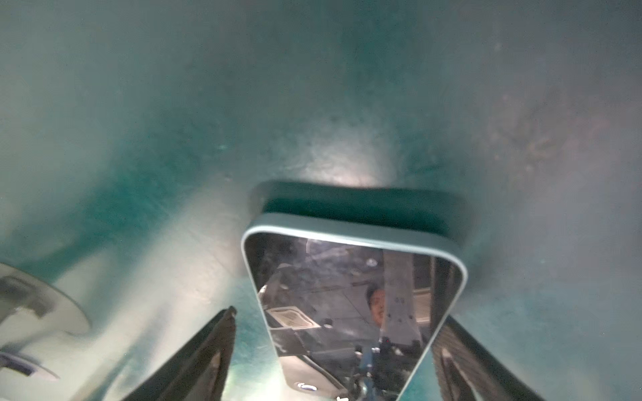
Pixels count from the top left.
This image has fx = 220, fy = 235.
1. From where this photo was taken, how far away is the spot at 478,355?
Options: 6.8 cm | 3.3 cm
6.8 cm
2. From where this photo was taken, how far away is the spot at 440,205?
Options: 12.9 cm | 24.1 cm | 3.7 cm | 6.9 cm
6.9 cm
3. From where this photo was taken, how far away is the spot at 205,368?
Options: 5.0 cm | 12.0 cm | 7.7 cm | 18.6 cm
7.7 cm
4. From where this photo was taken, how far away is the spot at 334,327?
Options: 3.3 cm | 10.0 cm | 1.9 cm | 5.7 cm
10.0 cm
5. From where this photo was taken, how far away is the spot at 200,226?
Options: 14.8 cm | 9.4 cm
9.4 cm
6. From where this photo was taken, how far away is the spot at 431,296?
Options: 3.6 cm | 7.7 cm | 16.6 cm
7.7 cm
